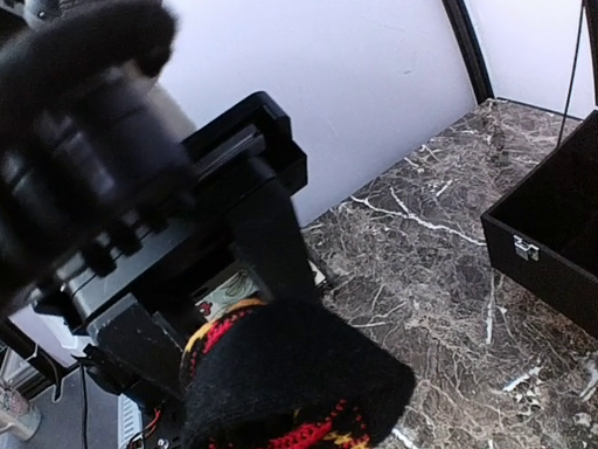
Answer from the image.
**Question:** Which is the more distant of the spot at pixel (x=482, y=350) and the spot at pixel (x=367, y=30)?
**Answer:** the spot at pixel (x=367, y=30)

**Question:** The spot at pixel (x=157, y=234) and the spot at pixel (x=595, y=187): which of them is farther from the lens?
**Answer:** the spot at pixel (x=595, y=187)

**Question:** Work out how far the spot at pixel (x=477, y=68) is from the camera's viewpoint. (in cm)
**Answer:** 69.1 centimetres

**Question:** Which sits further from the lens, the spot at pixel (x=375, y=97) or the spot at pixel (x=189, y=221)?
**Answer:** the spot at pixel (x=375, y=97)

